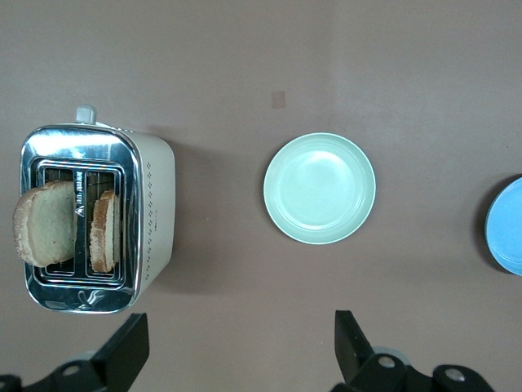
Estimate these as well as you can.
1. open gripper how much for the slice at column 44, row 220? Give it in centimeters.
About 7.2 cm.
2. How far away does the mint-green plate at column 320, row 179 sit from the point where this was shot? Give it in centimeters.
Estimated at 57.3 cm.
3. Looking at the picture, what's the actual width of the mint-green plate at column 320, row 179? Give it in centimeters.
Somewhere near 19.9 cm.
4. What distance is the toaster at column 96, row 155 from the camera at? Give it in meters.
Approximately 0.387 m.
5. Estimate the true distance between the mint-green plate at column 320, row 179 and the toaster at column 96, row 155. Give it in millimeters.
They're about 360 mm apart.
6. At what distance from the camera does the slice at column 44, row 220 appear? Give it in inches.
Roughly 14.9 in from the viewpoint.
